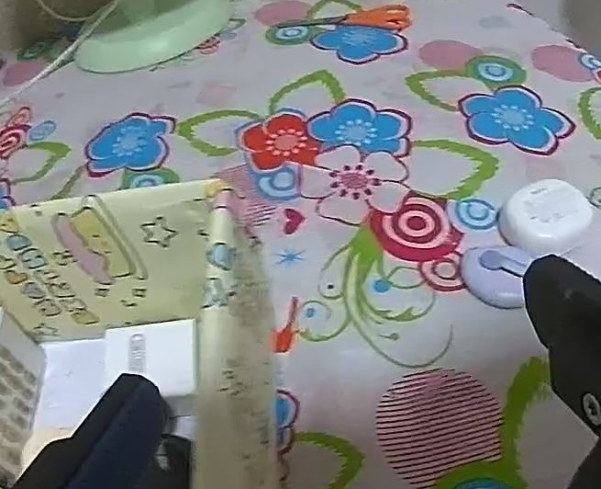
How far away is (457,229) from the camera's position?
312mm

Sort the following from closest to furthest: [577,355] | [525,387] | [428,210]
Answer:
[577,355]
[525,387]
[428,210]

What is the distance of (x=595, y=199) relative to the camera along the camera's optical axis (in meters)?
0.313

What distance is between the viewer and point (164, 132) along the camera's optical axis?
41.6 cm

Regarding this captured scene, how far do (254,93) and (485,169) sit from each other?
7.71 inches

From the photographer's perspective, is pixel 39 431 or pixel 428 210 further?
pixel 428 210

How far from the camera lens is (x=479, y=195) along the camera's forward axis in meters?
0.328

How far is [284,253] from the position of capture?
318mm

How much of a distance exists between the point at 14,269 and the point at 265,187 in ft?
0.558

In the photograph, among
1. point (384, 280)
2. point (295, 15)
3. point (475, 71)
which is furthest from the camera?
point (295, 15)

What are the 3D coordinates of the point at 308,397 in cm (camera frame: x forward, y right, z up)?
(25.7, 0.3, -7.1)

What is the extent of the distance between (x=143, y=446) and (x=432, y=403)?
17.0 centimetres

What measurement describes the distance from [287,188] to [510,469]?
21.3cm

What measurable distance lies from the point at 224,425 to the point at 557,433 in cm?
15.4

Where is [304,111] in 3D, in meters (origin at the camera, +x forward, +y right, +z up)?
(0.410, 0.002, 0.098)

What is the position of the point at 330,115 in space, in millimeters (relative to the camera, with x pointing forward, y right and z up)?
(402, 21, 93)

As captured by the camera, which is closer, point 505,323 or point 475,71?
point 505,323

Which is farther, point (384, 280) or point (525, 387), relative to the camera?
point (384, 280)

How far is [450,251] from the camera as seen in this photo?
30.2cm

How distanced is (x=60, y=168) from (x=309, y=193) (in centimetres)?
20.5

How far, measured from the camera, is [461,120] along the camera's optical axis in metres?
0.378

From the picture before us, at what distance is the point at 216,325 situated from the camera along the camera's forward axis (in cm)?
17.4

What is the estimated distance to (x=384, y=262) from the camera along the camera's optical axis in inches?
11.98
